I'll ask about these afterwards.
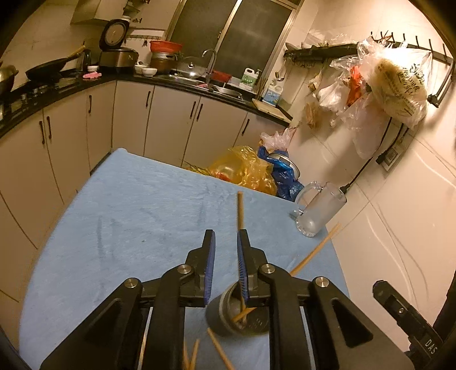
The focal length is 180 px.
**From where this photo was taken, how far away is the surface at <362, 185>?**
Roughly 0.527 meters from the viewpoint.

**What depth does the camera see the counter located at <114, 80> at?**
Approximately 0.939 meters.

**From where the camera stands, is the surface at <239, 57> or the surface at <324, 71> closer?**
Should be the surface at <324, 71>.

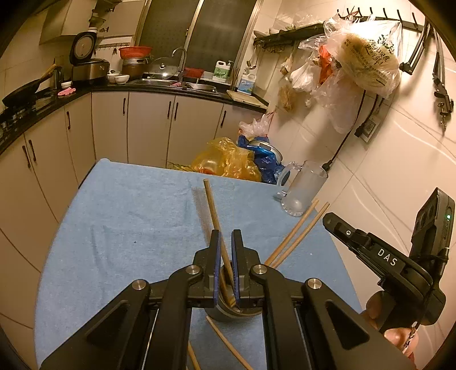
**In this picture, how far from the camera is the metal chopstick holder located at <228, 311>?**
It's roughly 0.178 meters from the lens.

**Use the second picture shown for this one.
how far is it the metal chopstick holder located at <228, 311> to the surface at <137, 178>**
Straight line: 0.382 meters.

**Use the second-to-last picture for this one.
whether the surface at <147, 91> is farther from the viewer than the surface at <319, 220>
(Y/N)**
Y.

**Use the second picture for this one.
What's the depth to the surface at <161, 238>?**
0.317 meters from the camera.

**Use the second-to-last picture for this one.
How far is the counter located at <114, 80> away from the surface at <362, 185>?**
1.658 meters

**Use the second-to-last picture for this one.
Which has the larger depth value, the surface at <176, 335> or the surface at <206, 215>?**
Probably the surface at <206, 215>.

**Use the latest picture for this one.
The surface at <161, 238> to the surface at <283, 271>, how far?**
About 0.263 meters, straight-line.

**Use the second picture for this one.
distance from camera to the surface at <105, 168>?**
0.406 meters from the camera.

